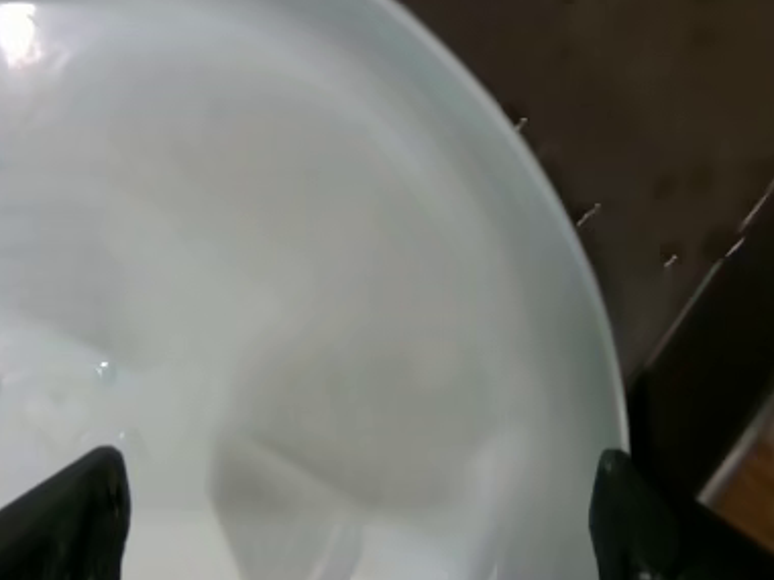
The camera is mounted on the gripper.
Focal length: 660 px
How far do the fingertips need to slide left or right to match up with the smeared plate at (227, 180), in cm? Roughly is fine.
It comes to 2 cm left.
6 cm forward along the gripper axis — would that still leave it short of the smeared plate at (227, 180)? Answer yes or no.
no
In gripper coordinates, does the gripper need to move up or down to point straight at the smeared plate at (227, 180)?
You'd move up.
